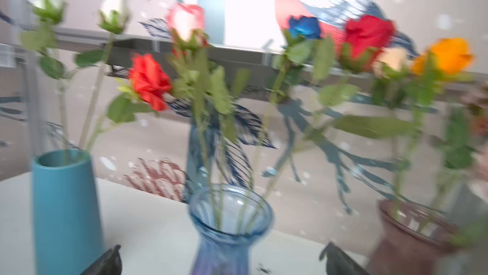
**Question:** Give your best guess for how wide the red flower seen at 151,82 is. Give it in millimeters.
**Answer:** roughly 50 mm

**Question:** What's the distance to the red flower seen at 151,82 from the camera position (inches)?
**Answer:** 12.0 in, roughly.

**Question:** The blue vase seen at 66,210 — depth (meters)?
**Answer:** About 0.296 m.

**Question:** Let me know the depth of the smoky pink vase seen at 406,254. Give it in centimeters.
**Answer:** It's roughly 27.3 cm from the lens.

